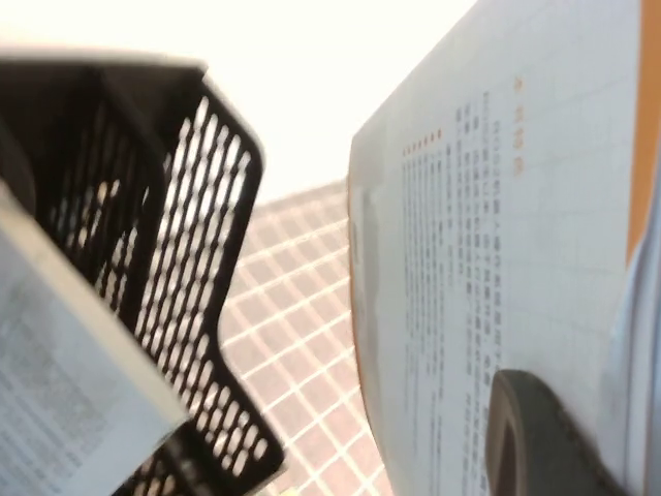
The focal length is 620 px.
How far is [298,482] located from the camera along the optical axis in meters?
0.611

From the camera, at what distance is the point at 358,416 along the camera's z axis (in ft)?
2.322

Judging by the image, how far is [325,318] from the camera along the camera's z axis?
78.7cm

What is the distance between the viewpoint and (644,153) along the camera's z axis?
0.091 m

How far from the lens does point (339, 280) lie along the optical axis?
33.47 inches

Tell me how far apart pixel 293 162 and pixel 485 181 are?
0.514 metres

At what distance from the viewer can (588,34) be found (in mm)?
104

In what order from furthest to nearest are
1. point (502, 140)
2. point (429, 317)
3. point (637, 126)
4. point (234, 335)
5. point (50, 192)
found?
point (234, 335) > point (50, 192) > point (429, 317) > point (502, 140) > point (637, 126)

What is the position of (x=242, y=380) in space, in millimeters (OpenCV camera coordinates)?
(-89, 131, 656)

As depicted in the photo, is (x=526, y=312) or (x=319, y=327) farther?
(x=319, y=327)

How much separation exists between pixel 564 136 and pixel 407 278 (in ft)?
0.354

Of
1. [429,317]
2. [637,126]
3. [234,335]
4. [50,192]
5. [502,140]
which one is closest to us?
[637,126]

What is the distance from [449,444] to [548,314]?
0.065 m

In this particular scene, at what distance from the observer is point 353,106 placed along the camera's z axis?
0.636 metres

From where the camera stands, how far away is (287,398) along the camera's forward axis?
673mm

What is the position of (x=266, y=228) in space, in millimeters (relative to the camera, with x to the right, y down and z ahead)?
(-71, -32, 739)

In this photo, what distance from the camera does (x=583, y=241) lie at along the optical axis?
10.6cm

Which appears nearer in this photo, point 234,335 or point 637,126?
point 637,126

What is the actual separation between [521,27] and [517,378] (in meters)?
0.071

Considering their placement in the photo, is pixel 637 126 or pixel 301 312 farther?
pixel 301 312

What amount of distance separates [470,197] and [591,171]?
0.175 ft

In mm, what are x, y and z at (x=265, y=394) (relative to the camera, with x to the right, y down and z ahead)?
(-64, 146, 661)

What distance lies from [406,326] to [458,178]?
0.068 meters
